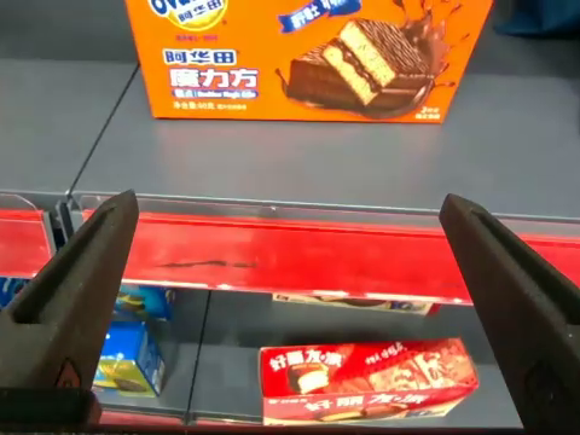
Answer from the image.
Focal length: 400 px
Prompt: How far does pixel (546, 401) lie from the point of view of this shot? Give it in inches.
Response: 3.2 inches.

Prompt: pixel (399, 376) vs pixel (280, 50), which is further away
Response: Pixel (399, 376).

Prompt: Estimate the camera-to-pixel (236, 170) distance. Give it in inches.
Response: 8.2 inches.

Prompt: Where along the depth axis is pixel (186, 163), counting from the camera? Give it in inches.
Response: 8.3 inches.

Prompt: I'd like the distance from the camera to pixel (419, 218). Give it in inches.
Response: 7.7 inches.

